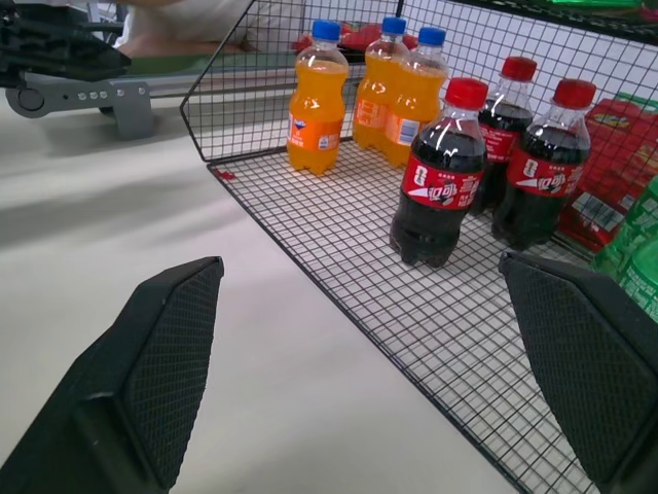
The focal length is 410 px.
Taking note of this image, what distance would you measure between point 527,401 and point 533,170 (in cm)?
19.5

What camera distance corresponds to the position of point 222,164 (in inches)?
18.57

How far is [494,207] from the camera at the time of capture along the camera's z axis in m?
0.414

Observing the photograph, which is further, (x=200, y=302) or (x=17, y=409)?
(x=17, y=409)

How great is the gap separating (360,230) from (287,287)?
0.113 meters

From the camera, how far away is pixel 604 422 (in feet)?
0.218

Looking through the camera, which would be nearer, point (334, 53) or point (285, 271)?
point (285, 271)

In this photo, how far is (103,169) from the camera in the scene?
1.419 feet

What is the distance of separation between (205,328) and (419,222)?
271 millimetres

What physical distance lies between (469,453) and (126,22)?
949 millimetres

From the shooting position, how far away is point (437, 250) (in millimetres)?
346

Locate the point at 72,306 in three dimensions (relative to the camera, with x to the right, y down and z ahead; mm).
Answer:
(-176, 41, 281)

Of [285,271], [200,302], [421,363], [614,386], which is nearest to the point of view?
[614,386]

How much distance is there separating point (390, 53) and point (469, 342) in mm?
351

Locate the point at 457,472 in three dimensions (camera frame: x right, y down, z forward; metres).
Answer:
(0.073, 0.124, 0.220)

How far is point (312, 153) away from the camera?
0.453 meters

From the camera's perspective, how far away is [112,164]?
1.452 ft

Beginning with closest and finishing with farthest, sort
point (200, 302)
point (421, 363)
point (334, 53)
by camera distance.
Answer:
point (200, 302)
point (421, 363)
point (334, 53)

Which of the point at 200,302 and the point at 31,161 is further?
the point at 31,161

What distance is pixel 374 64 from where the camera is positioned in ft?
1.601

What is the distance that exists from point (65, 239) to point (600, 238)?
0.503 metres

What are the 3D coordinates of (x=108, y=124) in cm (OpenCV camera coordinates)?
(-27.9, -16.0, 52.1)

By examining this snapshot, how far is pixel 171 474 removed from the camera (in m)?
0.068
